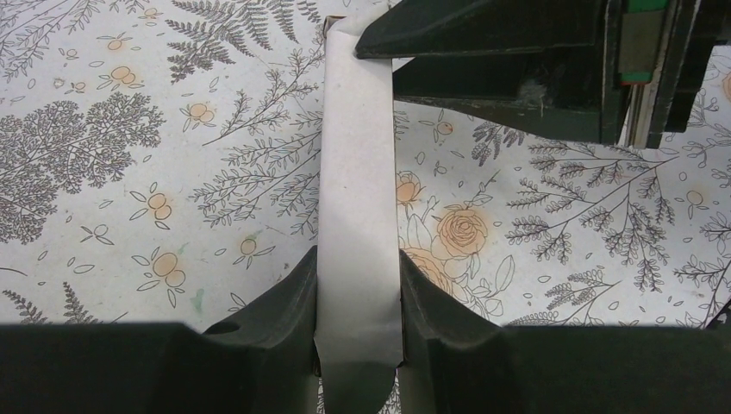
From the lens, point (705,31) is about 9.3 cm away.
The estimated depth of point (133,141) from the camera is 21.6 cm.
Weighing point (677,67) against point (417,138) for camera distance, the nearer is point (677,67).
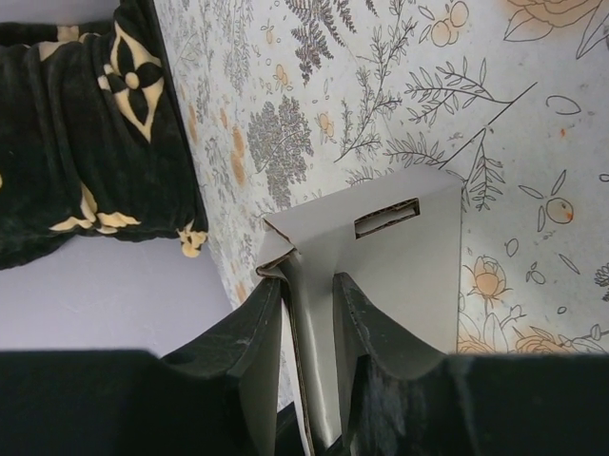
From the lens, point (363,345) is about 8.3 cm away.
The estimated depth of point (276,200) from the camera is 36.9 cm.
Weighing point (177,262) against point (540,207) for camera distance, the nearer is point (540,207).
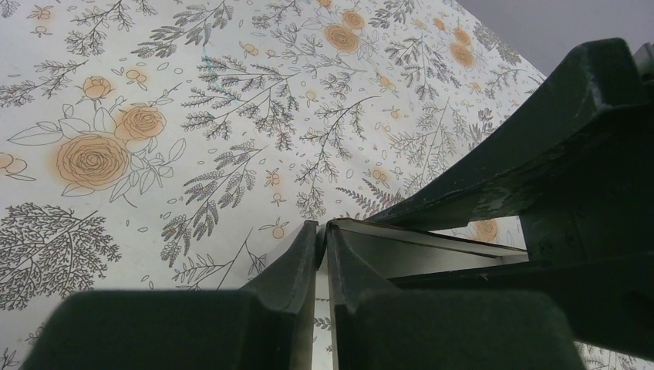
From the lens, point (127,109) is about 23.2 cm away.
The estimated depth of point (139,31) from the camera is 26.3 cm.
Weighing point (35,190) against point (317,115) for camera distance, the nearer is point (35,190).
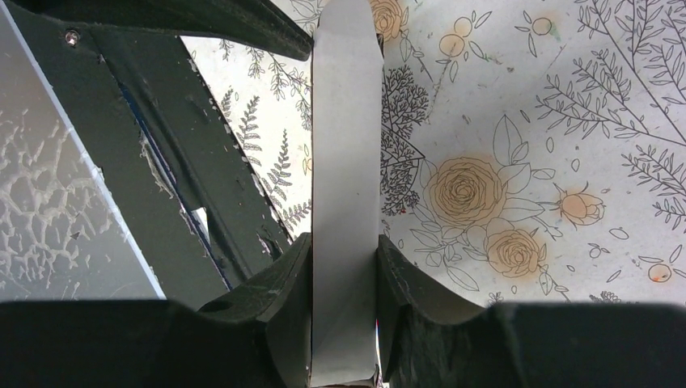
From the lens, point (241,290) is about 8.4 cm away.
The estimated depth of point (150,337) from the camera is 3.1 cm.
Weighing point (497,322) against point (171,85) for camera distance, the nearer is point (497,322).
